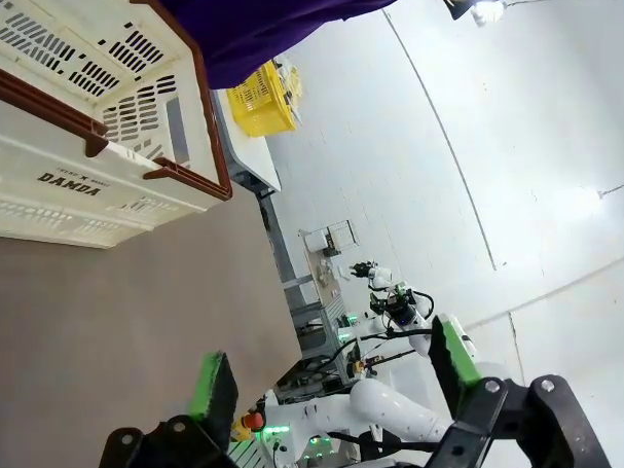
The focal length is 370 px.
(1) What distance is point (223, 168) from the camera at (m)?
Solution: Approximately 0.460 metres.
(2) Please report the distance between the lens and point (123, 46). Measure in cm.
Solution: 42.8 centimetres from the camera.
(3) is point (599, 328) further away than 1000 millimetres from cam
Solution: Yes
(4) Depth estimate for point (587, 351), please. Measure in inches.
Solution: Depth: 138.2 inches.
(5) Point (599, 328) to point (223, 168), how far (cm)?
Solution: 486.9 centimetres or so.
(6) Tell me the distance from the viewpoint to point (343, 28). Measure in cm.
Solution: Roughly 453.6 centimetres from the viewpoint.
